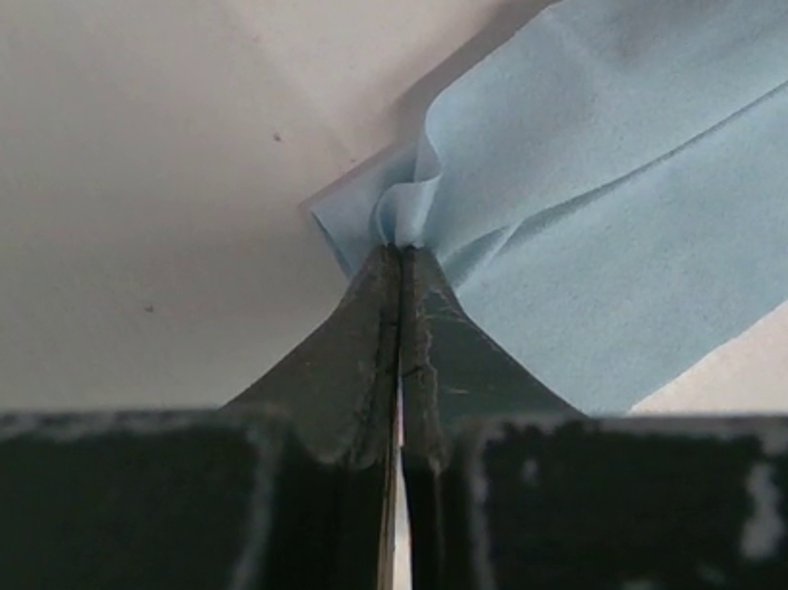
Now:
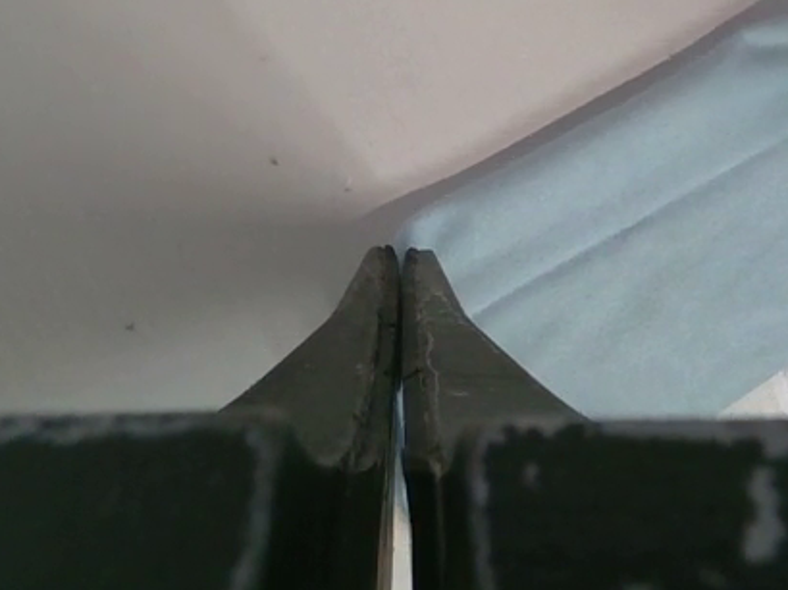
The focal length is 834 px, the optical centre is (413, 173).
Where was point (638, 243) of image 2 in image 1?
[671, 195]
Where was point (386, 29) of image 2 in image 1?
[378, 0]
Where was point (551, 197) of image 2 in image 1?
[567, 153]
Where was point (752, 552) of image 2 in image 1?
on the gripper
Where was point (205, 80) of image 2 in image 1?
[202, 65]
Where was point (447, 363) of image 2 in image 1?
on the gripper
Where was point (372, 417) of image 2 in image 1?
on the gripper
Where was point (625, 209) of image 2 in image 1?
[651, 160]
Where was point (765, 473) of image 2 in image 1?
on the gripper
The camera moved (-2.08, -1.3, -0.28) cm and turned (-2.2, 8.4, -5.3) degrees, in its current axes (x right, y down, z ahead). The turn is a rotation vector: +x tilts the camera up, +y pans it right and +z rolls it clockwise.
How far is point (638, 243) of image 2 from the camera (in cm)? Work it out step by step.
In image 1: (671, 195)
Lens distortion: small
Without the rotation = (671, 195) rotated by (2.2, -8.4, 5.3) degrees = (540, 180)
Shift in x = 540 - 638 = -98 px
Pixels from centre = 540 - 413 = 127 px
Depth = (focal length * move right - pixels from centre * move ahead) / shift = (834 * (-2.08) - 127 * (-0.28)) / (-98) = (-1734.72 - (-35.56)) / (-98) = -1699.16 / (-98) = 17.3 cm
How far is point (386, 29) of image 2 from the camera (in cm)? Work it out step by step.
In image 1: (378, 0)
Lens distortion: small
Without the rotation = (378, 0) rotated by (2.2, -8.4, 5.3) degrees = (271, -45)
Shift in x = 271 - 386 = -115 px
Pixels from centre = 271 - 413 = -142 px
Depth = (focal length * move right - pixels from centre * move ahead) / shift = (834 * (-2.08) - (-142) * (-0.28)) / (-115) = (-1734.72 - 39.76) / (-115) = -1774.48 / (-115) = 15.4 cm
